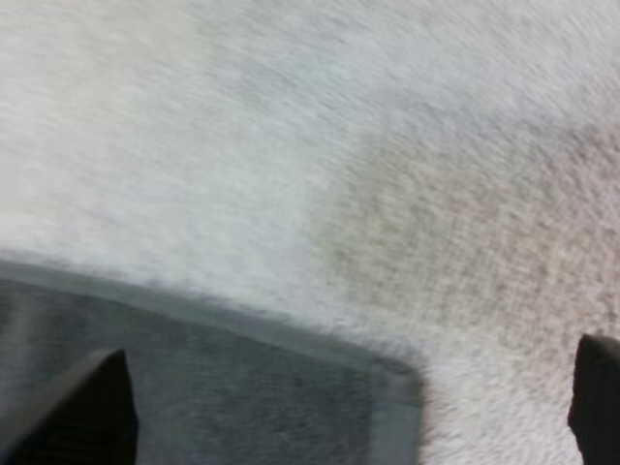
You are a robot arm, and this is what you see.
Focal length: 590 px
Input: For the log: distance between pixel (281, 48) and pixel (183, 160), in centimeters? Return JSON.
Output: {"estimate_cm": 5.6}
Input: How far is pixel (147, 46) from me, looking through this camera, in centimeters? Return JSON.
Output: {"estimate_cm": 22.4}
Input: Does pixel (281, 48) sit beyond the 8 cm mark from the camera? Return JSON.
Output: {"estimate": true}
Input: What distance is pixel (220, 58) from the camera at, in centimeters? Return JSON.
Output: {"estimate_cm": 20.9}
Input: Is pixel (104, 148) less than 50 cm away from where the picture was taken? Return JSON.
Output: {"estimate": true}
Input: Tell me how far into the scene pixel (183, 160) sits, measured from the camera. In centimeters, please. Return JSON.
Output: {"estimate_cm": 22.0}
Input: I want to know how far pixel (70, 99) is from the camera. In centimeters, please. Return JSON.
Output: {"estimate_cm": 24.4}
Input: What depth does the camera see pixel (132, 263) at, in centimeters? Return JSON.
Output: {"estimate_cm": 23.7}
